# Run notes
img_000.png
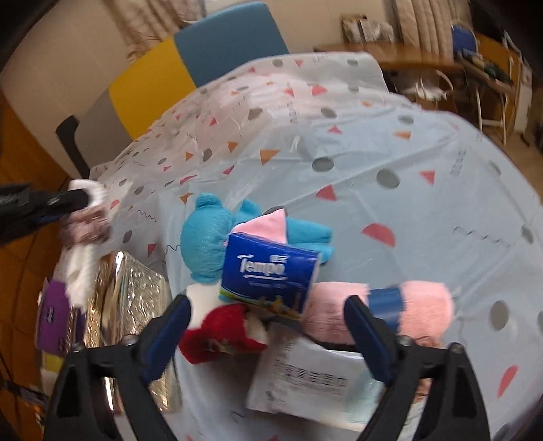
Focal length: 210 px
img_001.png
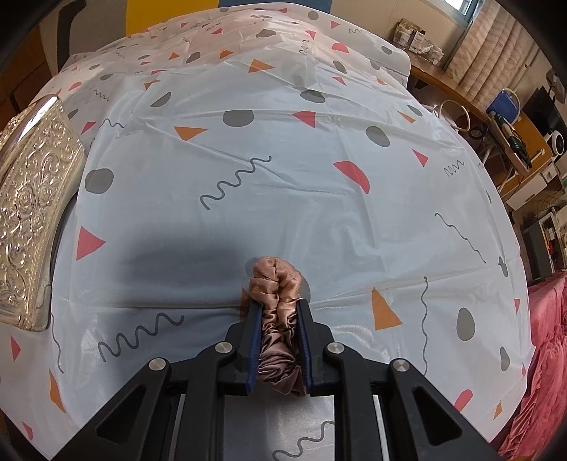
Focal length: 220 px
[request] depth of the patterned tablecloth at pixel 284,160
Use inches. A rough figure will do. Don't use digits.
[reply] Seven inches
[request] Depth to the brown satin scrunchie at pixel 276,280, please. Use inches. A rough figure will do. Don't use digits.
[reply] Five inches
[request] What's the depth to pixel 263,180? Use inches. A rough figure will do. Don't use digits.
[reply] Six inches
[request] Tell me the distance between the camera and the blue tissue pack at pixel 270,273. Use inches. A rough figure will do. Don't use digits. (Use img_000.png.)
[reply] Six inches
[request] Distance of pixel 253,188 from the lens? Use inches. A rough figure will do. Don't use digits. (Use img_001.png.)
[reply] Six inches
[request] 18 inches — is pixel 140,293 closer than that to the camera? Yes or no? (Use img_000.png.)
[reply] Yes
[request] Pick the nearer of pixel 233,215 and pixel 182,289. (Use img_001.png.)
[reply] Pixel 182,289
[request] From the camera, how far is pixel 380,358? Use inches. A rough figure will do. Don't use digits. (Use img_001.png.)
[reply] Five inches
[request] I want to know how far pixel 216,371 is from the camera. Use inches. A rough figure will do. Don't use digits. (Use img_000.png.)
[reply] Seven inches
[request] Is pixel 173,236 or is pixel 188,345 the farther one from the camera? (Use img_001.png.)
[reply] Pixel 173,236
